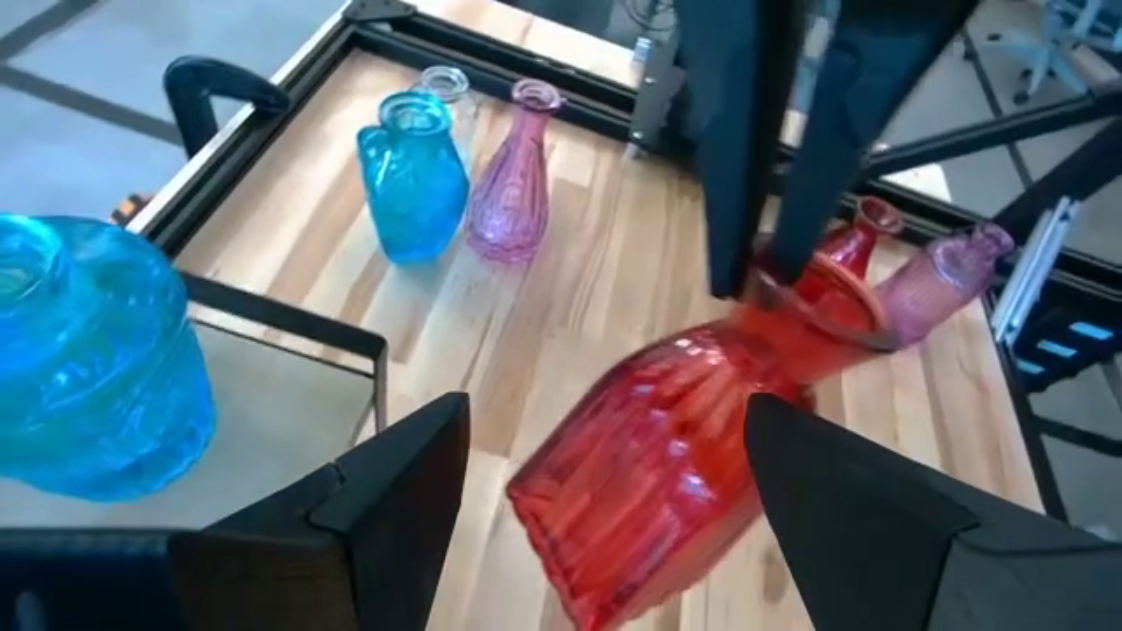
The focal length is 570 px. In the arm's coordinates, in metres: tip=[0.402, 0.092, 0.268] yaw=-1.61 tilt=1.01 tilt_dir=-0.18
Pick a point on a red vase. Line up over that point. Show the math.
Red vase: pixel (633, 489)
Where the gripper would land: (566, 500)
Offset right in the picture: about 0.013 m
Offset up in the picture: about -0.002 m
Picture right, in the arm's axes = (cos(yaw), sin(yaw)) = (cos(-1.61), sin(-1.61)) = (-0.039, -0.999)
Picture up, in the arm's axes = (-sin(yaw), cos(yaw)) = (0.999, -0.039)
Move = offset right * picture right + offset up * picture up = 0.013 * (-0.039, -0.999) + (-0.002) * (0.999, -0.039) = (-0.003, -0.013) m
Goal = tip + move = (0.402, 0.092) + (-0.003, -0.013) = (0.399, 0.079) m
Length of the move = sqrt((-0.003)^2 + (-0.013)^2) = 0.013 m
Lined up to begin with (within 0.02 m)? 0.013 < 0.02, so yes
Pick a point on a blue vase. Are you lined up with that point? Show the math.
Blue vase: pixel (107, 404)
Where the gripper would land: (566, 500)
Offset right in the picture: about -0.123 m
Offset up in the picture: about 0.023 m
Picture right, in the arm's axes = (cos(yaw), sin(yaw)) = (cos(-1.61), sin(-1.61)) = (-0.039, -0.999)
Picture up, in the arm's axes = (-sin(yaw), cos(yaw)) = (0.999, -0.039)
Move = offset right * picture right + offset up * picture up = -0.123 * (-0.039, -0.999) + 0.023 * (0.999, -0.039) = (0.028, 0.122) m
Goal = tip + move = (0.402, 0.092) + (0.028, 0.122) = (0.430, 0.214) m
Length of the move = sqrt(0.028^2 + 0.122^2) = 0.125 m
Lined up (within 0.02 m)? 0.125 >= 0.02, so no
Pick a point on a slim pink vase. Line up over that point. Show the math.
Slim pink vase: pixel (509, 204)
Where the gripper would land: (566, 500)
Offset right in the picture: about -0.008 m
Offset up in the picture: about 0.291 m
Picture right, in the arm's axes = (cos(yaw), sin(yaw)) = (cos(-1.61), sin(-1.61)) = (-0.039, -0.999)
Picture up, in the arm's axes = (-sin(yaw), cos(yaw)) = (0.999, -0.039)
Move = offset right * picture right + offset up * picture up = -0.008 * (-0.039, -0.999) + 0.291 * (0.999, -0.039) = (0.291, -0.003) m
Goal = tip + move = (0.402, 0.092) + (0.291, -0.003) = (0.693, 0.089) m
Length of the move = sqrt(0.291^2 + (-0.003)^2) = 0.291 m
Lined up to begin with (within 0.02 m)? 0.291 >= 0.02, so no
